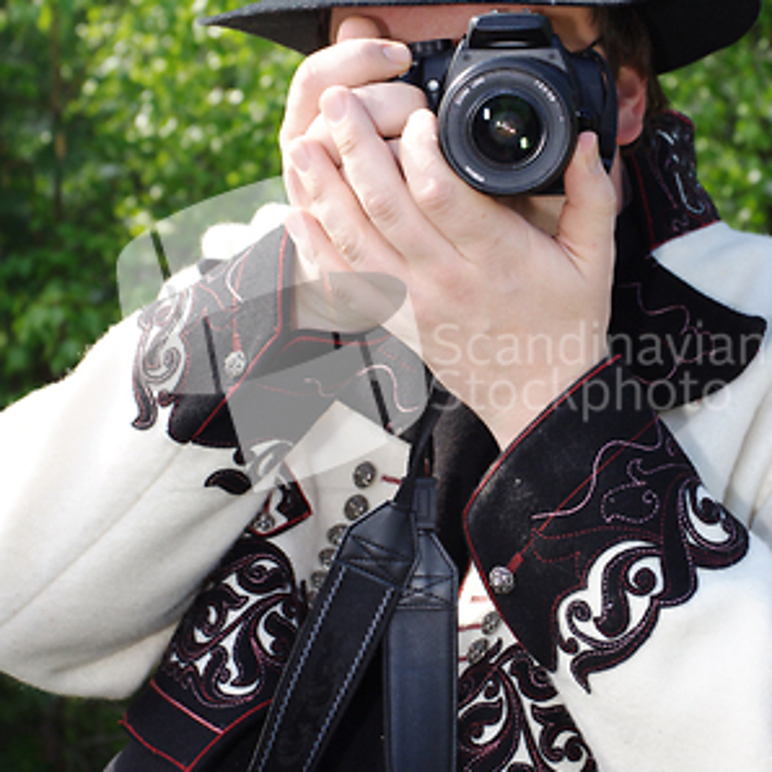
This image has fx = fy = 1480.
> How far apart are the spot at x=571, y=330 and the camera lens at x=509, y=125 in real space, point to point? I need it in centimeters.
10.9 cm
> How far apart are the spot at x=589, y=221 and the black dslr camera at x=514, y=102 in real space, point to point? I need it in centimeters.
7.4 cm
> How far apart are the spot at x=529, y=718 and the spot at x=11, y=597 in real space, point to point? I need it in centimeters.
30.1 cm
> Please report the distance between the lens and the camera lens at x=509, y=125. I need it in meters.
0.759 m
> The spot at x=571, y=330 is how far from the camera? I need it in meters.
0.752 m
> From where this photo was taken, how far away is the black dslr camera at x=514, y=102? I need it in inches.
30.3 in
